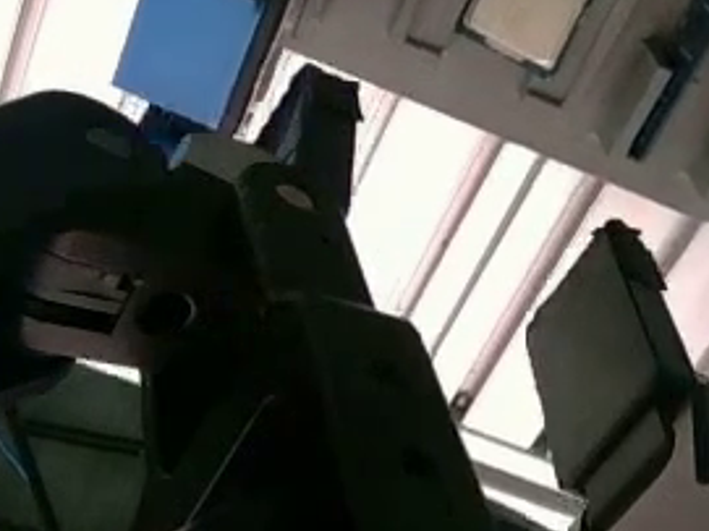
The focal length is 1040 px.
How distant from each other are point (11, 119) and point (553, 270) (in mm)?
305

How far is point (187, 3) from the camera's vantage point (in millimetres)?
182

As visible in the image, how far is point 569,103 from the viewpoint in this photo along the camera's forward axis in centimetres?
33.5

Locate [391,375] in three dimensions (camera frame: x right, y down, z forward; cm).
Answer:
(0.3, 0.9, 8.9)

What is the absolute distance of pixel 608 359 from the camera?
0.132 meters

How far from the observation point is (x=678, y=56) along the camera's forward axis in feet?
1.047

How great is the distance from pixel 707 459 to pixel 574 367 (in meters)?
0.034

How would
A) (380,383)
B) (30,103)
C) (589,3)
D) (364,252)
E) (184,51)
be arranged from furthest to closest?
1. (364,252)
2. (589,3)
3. (184,51)
4. (30,103)
5. (380,383)

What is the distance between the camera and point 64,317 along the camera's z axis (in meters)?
0.101

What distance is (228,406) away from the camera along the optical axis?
99 millimetres

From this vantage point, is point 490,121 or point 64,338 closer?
point 64,338

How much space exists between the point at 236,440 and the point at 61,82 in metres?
0.294

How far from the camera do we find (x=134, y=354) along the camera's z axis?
10.5 cm

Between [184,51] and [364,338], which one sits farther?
[184,51]

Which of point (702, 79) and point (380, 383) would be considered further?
point (702, 79)

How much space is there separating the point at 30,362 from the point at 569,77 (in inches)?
10.38

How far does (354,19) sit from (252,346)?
252 mm

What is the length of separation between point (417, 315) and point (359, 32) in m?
0.116

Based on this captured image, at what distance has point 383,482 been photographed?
7.7 cm

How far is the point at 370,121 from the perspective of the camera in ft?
1.186

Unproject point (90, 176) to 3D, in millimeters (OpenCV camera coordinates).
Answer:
(-25, -9, 100)

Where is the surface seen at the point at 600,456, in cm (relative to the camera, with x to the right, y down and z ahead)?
(3.0, 2.3, 12.6)

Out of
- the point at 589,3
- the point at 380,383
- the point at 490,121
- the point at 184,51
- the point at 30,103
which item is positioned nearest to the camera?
the point at 380,383
